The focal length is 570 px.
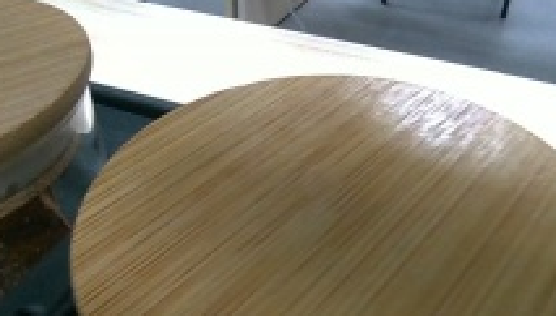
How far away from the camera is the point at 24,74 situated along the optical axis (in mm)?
95

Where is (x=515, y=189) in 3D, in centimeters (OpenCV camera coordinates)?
(2.7, 0.4, 6.4)

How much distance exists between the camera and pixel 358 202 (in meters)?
0.063

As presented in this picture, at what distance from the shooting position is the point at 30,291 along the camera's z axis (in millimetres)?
69

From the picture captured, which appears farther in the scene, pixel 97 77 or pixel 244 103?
pixel 97 77

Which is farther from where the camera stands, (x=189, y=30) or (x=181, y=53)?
(x=189, y=30)

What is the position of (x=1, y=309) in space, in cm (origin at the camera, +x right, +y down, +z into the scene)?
(-3.2, 1.8, 6.5)

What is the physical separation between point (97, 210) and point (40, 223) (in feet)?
0.102

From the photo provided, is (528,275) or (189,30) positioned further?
(189,30)

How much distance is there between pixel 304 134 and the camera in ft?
0.240

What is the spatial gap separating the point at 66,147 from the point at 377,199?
0.193ft

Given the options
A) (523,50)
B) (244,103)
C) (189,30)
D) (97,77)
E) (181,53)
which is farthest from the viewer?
(523,50)

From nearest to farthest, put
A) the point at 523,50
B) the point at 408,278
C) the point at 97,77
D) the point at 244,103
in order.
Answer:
the point at 408,278 → the point at 244,103 → the point at 97,77 → the point at 523,50

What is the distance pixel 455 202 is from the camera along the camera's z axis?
6.3cm

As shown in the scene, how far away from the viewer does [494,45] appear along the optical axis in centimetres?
184.6

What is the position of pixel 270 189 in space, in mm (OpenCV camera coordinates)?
(-1, 4, 65)

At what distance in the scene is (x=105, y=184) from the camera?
0.216 ft

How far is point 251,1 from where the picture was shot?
171.5 centimetres

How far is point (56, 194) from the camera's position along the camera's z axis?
8.9 centimetres

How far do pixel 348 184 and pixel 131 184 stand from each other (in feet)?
0.082

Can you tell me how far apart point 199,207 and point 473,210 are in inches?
1.19
